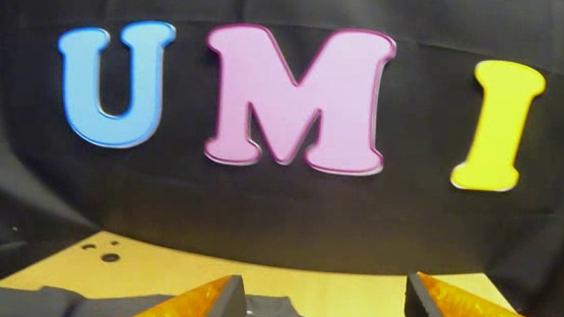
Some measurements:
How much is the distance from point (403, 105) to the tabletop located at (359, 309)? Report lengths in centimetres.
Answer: 48.5 centimetres
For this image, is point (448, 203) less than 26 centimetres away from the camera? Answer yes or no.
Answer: no
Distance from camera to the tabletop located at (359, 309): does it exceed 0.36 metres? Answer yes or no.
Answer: yes
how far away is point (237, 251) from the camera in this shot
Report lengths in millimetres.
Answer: 795 millimetres
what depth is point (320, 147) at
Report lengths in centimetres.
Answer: 63.5 centimetres
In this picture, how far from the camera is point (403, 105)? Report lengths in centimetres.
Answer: 58.8 centimetres
